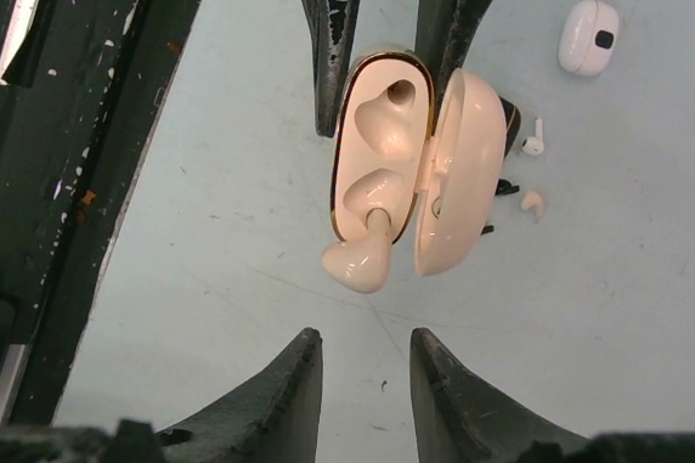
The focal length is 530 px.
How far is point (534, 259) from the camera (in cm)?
48.7
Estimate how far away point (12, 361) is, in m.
0.37
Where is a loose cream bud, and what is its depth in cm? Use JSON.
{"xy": [532, 202], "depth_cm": 45.4}
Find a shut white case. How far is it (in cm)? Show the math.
Location: (588, 34)
Endpoints: (562, 29), (614, 46)
Size in pixels = √((614 - 562)² + (46 - 29)²) = 55 px
Real size ≈ 4.5 cm
Distance = focal length × real size / size in pixels = 530 × 4.5 / 55 = 43.4 cm
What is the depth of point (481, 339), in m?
0.50
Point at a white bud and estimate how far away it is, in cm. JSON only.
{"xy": [534, 142], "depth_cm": 43.3}
